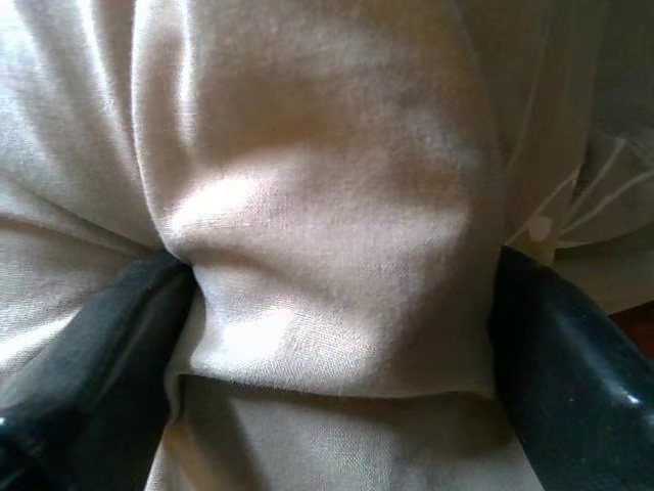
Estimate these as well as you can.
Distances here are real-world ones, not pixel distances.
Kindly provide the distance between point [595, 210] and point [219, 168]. about 88 mm
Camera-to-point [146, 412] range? about 72 mm
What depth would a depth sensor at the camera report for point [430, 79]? about 55 mm
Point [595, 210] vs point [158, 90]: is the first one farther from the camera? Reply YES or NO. YES
